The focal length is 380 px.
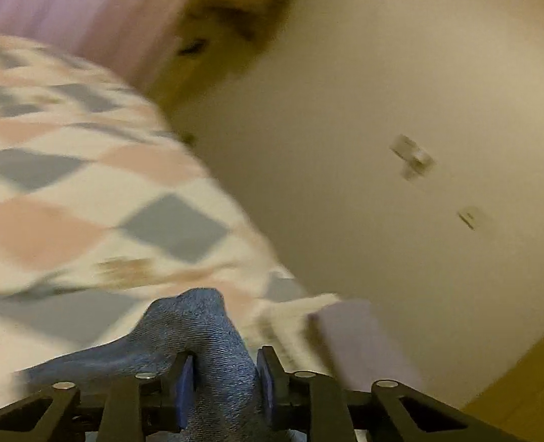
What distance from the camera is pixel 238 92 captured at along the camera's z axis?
2.004 metres

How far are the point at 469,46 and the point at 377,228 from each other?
93.4 cm

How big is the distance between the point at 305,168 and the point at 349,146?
23.5 cm

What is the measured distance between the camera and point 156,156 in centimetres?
66.3

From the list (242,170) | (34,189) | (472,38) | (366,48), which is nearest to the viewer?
(34,189)

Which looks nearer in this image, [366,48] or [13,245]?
[13,245]

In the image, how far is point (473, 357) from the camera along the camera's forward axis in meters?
1.254

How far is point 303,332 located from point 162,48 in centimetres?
178.5

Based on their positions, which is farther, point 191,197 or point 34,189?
point 191,197

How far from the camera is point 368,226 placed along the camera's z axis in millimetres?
1559

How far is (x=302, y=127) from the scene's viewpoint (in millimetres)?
1775

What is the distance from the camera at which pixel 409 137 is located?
149.8 centimetres

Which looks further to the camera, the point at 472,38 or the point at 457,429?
the point at 472,38

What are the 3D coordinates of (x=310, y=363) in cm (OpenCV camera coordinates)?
(5.5, 19.1, 48.4)

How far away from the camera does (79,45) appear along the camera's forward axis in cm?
150.2

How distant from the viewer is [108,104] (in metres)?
0.910

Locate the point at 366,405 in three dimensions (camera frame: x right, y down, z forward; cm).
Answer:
(2.6, 4.7, 8.9)

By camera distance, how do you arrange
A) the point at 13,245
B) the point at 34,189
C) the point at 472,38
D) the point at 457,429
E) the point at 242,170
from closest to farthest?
1. the point at 457,429
2. the point at 13,245
3. the point at 34,189
4. the point at 472,38
5. the point at 242,170

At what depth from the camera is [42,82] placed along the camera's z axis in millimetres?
766

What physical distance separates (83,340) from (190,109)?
2059 mm

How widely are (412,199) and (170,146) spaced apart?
3.307 ft

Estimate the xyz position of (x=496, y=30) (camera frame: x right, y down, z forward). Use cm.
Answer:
(99.9, -86.5, 128.8)

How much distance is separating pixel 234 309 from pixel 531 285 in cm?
123.2
